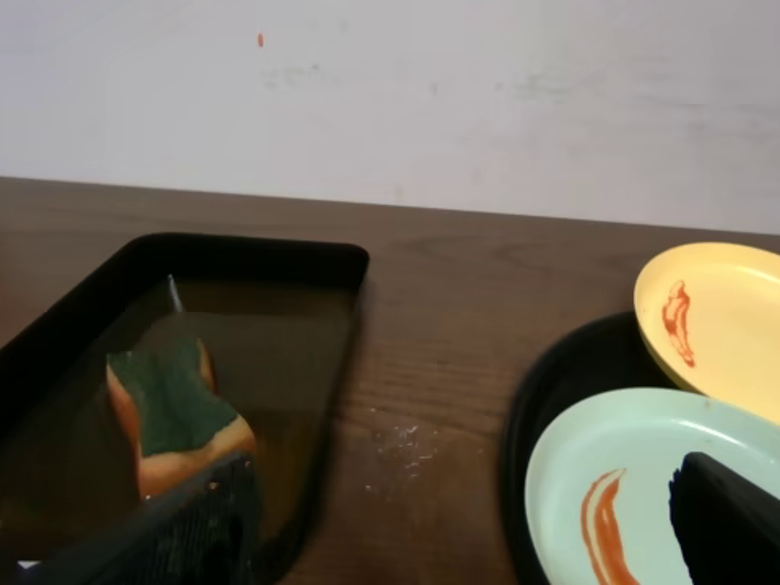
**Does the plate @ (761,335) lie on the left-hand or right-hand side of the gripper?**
right

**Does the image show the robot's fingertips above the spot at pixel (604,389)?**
no

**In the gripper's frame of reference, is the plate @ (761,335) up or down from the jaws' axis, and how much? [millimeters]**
129 millimeters down

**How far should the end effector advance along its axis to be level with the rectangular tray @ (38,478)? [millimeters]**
around 126 millimeters

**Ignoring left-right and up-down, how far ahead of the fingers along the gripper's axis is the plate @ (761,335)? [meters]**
around 0.270 meters

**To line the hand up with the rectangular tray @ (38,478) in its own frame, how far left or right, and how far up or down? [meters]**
0.218 meters left; 0.129 meters down

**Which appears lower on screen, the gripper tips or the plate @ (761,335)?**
the gripper tips

